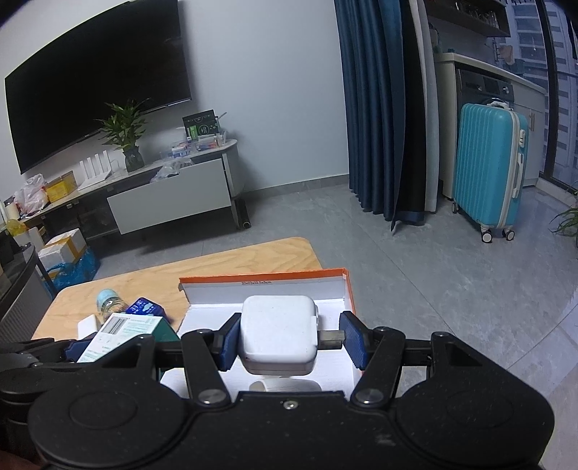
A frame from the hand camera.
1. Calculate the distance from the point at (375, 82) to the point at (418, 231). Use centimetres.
71.7
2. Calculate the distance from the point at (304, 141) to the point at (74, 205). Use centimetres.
140.2
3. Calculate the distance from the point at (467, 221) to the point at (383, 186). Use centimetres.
50.0
